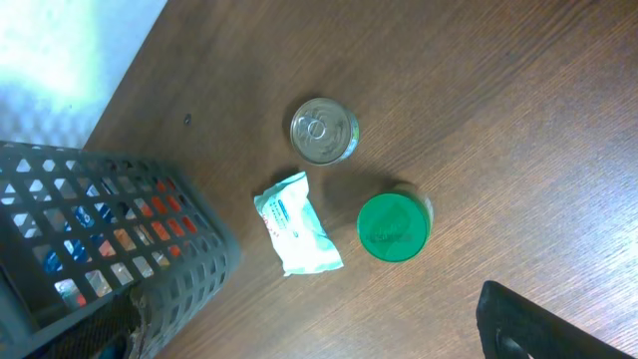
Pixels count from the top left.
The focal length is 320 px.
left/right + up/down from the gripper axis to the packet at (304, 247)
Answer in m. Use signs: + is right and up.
[-0.015, -0.162]
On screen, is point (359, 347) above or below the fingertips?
Below
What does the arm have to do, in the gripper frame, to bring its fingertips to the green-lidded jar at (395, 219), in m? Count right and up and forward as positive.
[+0.071, -0.086, +0.182]
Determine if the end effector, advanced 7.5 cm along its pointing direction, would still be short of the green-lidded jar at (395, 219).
Yes
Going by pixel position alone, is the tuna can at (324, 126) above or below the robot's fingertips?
Above
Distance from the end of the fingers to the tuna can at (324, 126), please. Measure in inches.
11.3
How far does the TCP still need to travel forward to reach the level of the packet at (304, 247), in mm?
242
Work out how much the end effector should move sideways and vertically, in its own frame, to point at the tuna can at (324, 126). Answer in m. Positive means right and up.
[+0.007, -0.027]
